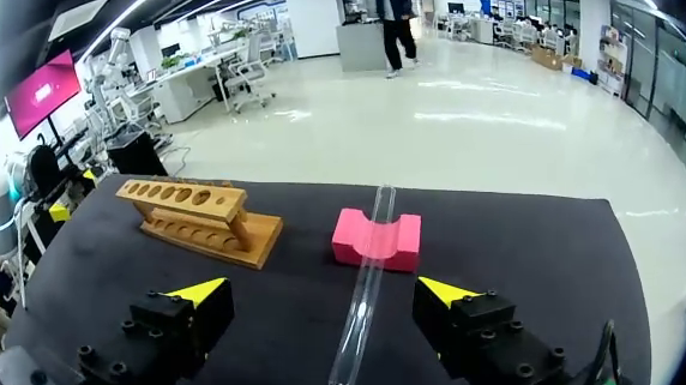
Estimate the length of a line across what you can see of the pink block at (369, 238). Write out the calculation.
True size ≈ 7.7 cm
Opposite edges: (334, 235), (418, 244)
Apparent size = √((418 - 334)² + (244 - 235)²) = 84 px
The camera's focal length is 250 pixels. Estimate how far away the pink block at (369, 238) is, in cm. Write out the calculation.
Distance from the camera = focal length · true size / apparent size = 250 · 7.7 / 84 = 22.9 cm
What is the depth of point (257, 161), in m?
1.998
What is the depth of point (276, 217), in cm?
29.4
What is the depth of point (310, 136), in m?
2.185
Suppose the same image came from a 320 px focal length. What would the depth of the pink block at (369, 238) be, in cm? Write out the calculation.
Distance from the camera = focal length · true size / apparent size = 320 · 7.7 / 84 = 29.3 cm
